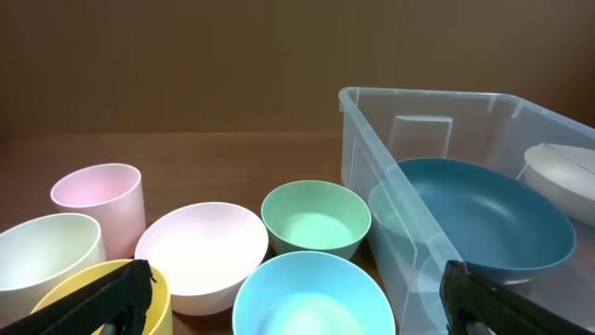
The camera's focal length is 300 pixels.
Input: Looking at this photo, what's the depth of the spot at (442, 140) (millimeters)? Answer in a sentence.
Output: The spot at (442, 140) appears at a camera distance of 471 millimeters.
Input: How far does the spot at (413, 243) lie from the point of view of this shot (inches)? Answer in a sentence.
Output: The spot at (413, 243) is at a depth of 8 inches.
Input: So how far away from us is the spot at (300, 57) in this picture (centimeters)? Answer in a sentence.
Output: Measured from the camera, the spot at (300, 57) is 55 centimeters away.
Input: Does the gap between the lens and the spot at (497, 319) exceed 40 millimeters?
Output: yes
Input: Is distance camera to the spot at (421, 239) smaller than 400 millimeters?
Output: yes
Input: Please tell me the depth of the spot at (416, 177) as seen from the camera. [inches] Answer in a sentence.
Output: The spot at (416, 177) appears at a camera distance of 17 inches.
